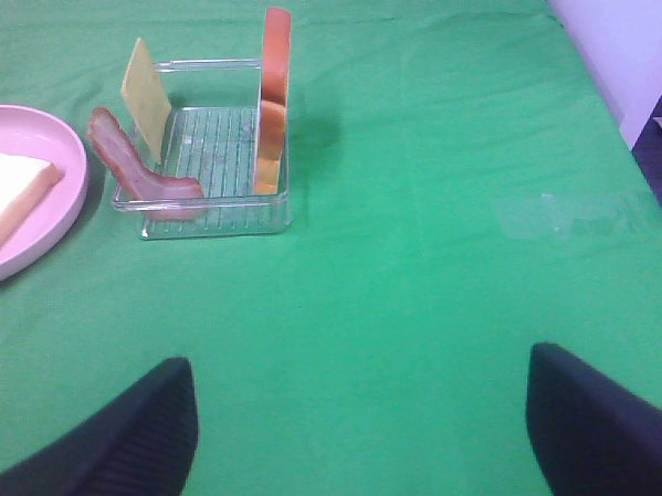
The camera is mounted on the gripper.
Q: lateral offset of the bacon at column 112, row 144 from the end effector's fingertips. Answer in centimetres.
17.6 cm left
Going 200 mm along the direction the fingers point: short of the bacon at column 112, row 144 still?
yep
